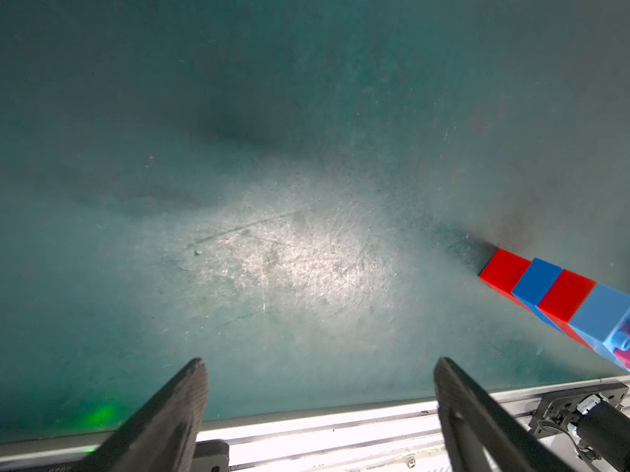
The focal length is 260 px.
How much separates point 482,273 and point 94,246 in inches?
11.34

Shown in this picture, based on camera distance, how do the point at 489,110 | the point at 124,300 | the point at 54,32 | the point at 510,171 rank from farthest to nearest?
the point at 510,171 → the point at 489,110 → the point at 124,300 → the point at 54,32

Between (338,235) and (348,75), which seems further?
(338,235)

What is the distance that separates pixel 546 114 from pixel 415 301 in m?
0.174

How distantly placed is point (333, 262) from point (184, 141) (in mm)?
117

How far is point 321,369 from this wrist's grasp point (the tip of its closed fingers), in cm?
13.6

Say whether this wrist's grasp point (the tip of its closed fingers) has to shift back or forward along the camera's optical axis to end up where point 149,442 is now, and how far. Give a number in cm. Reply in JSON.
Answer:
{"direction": "back", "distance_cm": 2.9}

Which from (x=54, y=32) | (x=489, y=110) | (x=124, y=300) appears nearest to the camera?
(x=54, y=32)

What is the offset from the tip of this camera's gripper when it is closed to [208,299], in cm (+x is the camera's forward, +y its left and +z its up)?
(7.8, 7.1, 1.0)

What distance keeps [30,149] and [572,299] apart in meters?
0.313

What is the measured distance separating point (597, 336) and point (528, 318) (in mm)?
147

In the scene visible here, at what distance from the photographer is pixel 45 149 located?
127mm

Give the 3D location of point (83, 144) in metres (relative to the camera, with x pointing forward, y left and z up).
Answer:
(0.130, 0.113, 0.042)

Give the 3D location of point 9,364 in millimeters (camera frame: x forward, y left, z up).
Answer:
(153, 171, -68)

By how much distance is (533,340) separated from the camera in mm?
299

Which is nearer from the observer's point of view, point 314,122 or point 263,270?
point 314,122

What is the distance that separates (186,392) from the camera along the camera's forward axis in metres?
0.083

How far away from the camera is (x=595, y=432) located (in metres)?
0.348

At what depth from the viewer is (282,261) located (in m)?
0.180

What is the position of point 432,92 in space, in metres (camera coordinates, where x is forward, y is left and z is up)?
(0.171, -0.078, 0.089)

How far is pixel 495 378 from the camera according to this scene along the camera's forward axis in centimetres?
30.1

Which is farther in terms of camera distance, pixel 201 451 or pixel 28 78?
pixel 201 451

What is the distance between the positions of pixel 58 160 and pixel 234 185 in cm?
8.1

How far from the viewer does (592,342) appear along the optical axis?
161mm

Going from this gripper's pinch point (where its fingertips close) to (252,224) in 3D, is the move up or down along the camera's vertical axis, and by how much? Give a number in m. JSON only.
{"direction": "up", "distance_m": 0.055}

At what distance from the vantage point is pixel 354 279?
0.661 ft

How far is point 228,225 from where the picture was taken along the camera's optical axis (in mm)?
162
